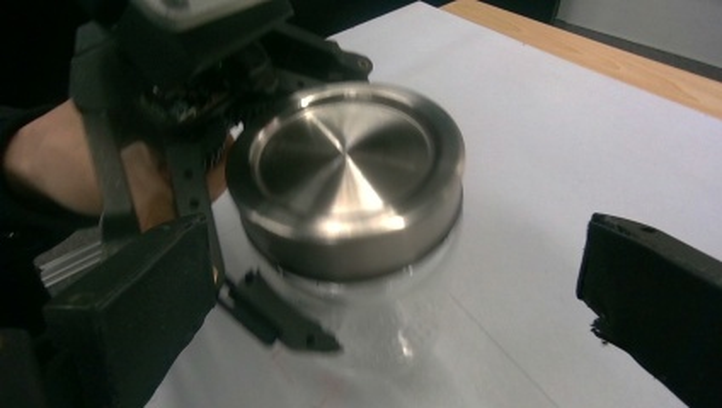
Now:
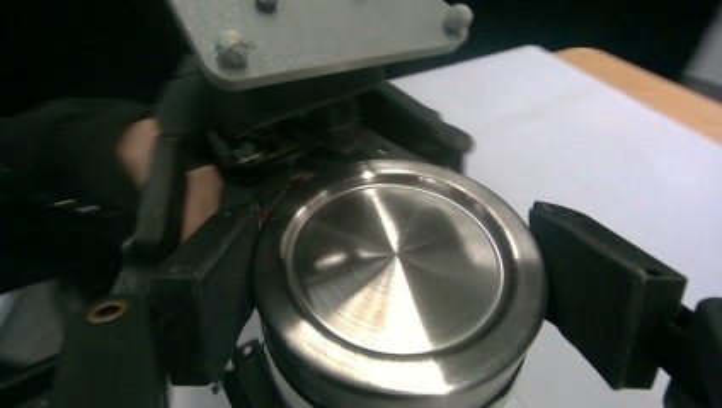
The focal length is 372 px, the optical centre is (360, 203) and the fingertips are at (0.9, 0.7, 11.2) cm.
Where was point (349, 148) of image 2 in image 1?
[272, 87]
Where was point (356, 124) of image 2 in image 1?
[271, 66]
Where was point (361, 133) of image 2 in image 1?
[277, 73]
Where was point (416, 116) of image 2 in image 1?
[319, 49]
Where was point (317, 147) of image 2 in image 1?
[244, 91]
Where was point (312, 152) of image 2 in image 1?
[239, 99]
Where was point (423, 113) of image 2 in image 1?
[324, 45]
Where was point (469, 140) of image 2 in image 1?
[369, 62]
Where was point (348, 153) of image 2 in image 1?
[271, 93]
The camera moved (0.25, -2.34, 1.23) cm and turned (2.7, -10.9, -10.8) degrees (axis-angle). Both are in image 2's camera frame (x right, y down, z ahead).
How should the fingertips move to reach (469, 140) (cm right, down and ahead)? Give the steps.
In image 1: (369, 62)
Lens distortion: small
Corrected for the turn = (369, 62) rotated by (-2.7, 10.9, 10.8) degrees = (465, 89)
Disparity in y = 89 - 140 = -51 px
Pixels from centre = 89 - 203 = -114 px
Depth = (focal length * move down - pixels from centre * move ahead) / disparity = (372 * (-2.34) - (-114) * 1.23) / (-51) = (-870.48 - (-140.22)) / (-51) = -730.26 / (-51) = 14.3 cm
Right of the camera = (x - centre x) * depth / focal length = (469 - 360) * 14.3 / 372 = 4.2 cm
Down from the camera = (y - centre y) * depth / focal length = (140 - 203) * 14.3 / 372 = -2.4 cm
Offset = (right, down, depth) - fingertips = (4.2, -2.4, 14.3) - (0.9, 0.7, 11.2) = (3.3, -3.1, 3.1) cm
Would closing now pinch that exact spot? no
